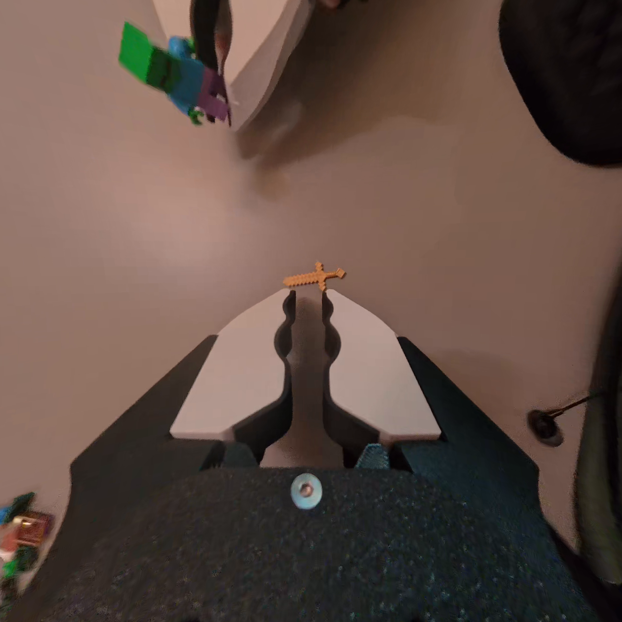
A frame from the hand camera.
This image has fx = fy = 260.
Q1. The spot at pixel (445, 310) is further than the minifigure at (168, 74) by how much?
[A] 65 millimeters
[B] 133 millimeters
A1. A

Q2. How far into the scene is the black chair at (565, 84), counting from the camera?
[A] 590 millimeters
[B] 66 millimeters
[C] 137 millimeters
[D] 284 millimeters
A2. C

Q3. Is the separation between the spot at pixel (180, 192) and the camera under 320 millimeters?
[A] Yes
[B] No
A3. A

Q4. Please report the distance between the lens and the small gold sword at (314, 279).
[A] 154 millimeters
[B] 102 millimeters
A4. A

Q5. Tell me if the spot at pixel (35, 13) is nearer to the camera than 100 millimeters.
[A] No
[B] Yes
A5. A

Q6. Please verify whether the lens is less than 300 millimeters from the spot at pixel (575, 392).
[A] No
[B] Yes
A6. B

